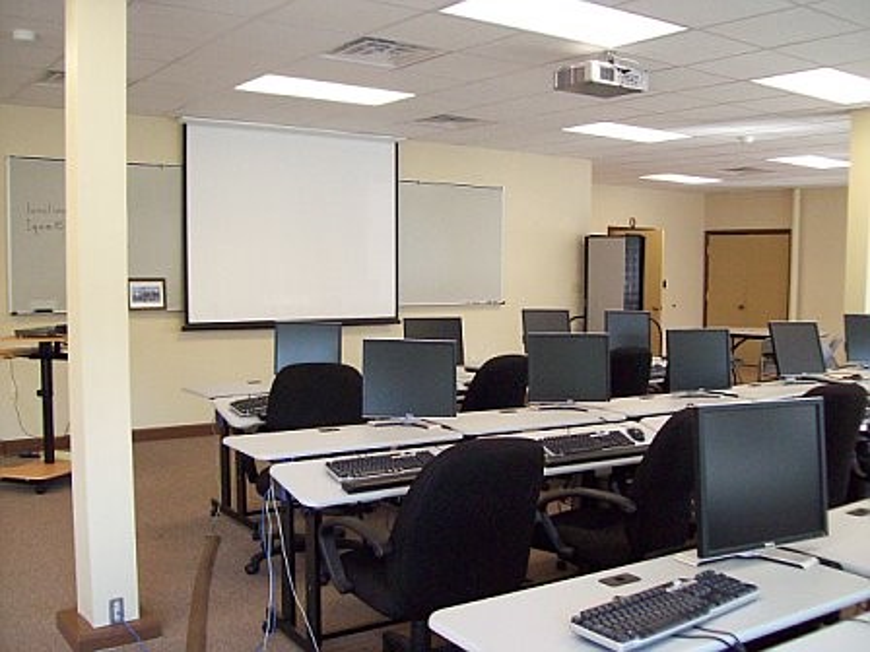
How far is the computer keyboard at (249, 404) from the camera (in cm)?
462.5
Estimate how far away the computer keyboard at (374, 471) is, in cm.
311.7
